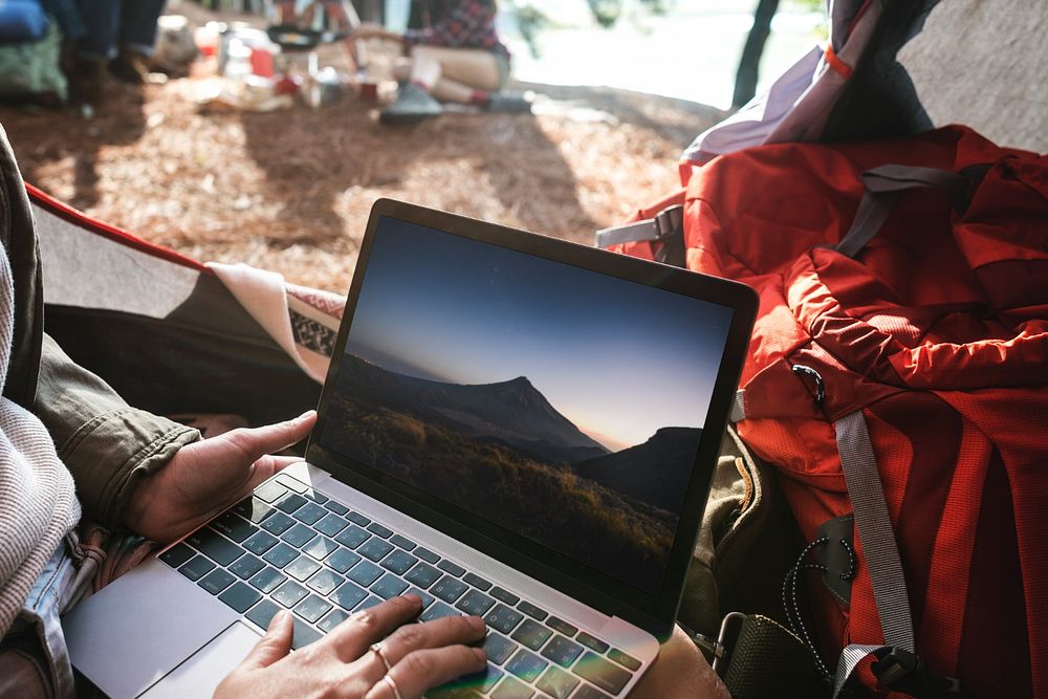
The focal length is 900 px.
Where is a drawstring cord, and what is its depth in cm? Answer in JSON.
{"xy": [795, 603], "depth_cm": 69.4}
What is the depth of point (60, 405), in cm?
65.9
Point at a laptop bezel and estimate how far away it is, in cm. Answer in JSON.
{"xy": [514, 542], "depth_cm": 61.5}
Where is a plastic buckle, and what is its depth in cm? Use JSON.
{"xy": [724, 637], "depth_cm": 66.3}
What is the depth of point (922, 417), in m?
0.661
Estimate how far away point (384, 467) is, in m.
0.666
